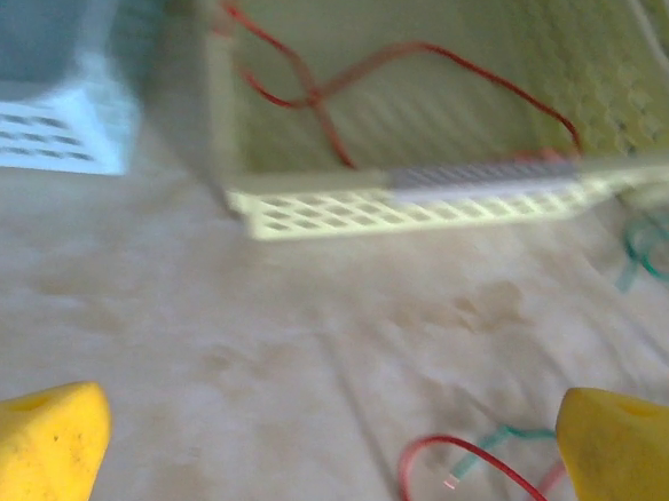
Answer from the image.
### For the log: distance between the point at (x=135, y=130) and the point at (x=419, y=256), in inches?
7.0 inches

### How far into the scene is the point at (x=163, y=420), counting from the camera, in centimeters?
20.9 centimeters

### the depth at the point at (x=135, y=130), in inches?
10.1 inches

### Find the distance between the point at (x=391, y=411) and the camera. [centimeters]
22.2 centimeters

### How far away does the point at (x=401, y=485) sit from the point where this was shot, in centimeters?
21.1 centimeters

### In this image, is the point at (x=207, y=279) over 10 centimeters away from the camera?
yes

